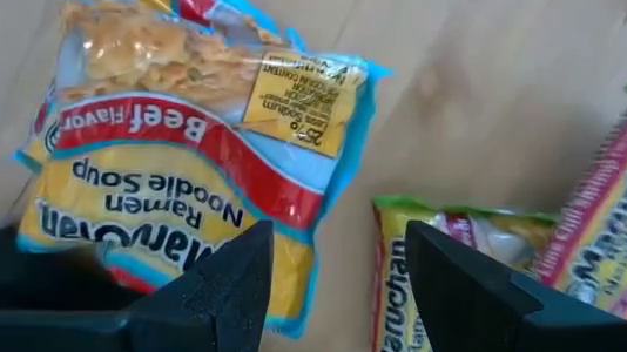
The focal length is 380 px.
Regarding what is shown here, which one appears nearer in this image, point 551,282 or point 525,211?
point 551,282

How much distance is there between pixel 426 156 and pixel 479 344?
0.555 ft

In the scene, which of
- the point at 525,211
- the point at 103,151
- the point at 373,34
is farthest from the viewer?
the point at 525,211

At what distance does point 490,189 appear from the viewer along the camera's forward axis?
23.9 centimetres

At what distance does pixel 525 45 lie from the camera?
21.9 centimetres

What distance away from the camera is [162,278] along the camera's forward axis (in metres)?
0.146

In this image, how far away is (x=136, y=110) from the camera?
13.6 cm

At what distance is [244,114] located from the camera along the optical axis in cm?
13.7

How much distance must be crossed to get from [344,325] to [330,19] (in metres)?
0.190

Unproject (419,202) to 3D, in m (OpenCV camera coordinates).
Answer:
(0.063, 0.016, 0.230)

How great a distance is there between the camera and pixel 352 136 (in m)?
0.147

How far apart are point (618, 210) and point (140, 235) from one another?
0.220 meters

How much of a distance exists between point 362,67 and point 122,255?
11.7cm

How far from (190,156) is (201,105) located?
20 mm

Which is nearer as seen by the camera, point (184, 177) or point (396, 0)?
point (184, 177)

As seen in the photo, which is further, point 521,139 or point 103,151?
point 521,139

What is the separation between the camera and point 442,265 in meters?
0.084

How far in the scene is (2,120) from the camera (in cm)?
20.0

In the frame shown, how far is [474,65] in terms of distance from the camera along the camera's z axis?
0.219 meters

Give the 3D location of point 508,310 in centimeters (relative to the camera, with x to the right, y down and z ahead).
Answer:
(3.1, 2.2, 6.2)

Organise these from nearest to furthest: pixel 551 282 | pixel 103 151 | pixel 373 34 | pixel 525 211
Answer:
pixel 103 151 → pixel 551 282 → pixel 373 34 → pixel 525 211

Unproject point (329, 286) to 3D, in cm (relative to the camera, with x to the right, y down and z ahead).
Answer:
(1.0, 7.1, 24.4)

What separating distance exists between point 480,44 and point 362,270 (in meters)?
0.152
